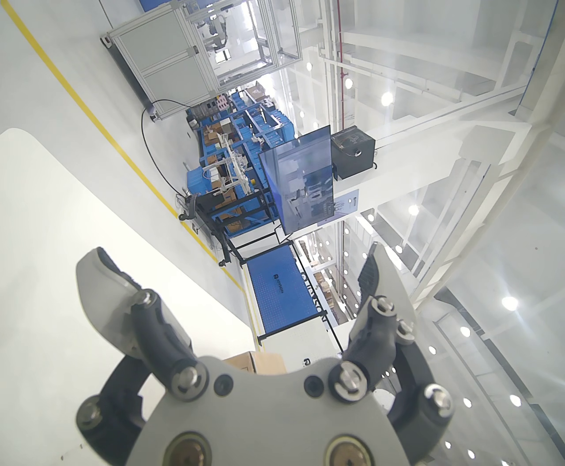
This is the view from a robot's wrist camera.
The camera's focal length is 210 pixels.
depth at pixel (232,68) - 306.9 cm.
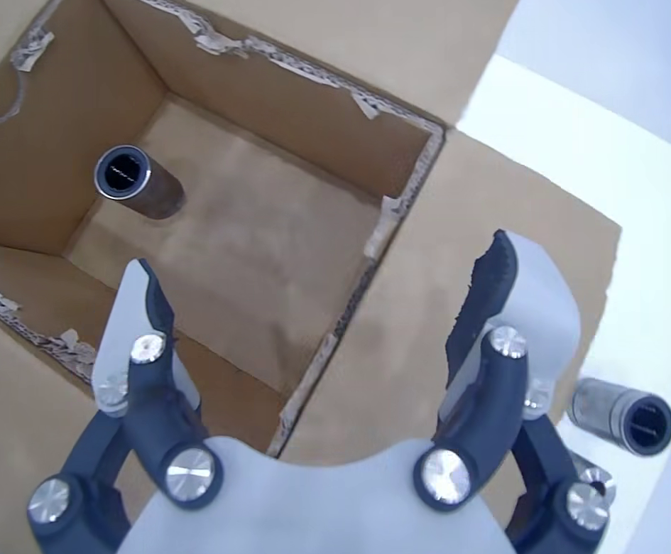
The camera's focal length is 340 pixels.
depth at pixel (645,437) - 27.3 cm.
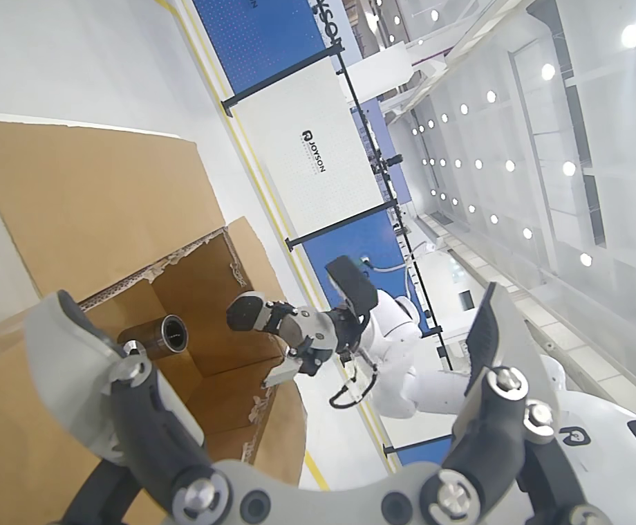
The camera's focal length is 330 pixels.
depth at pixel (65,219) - 22.2 cm.
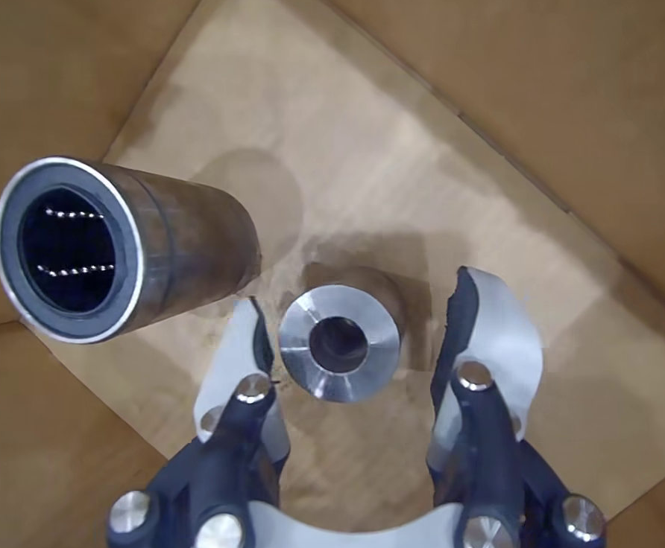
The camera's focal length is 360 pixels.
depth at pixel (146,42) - 15.0 cm.
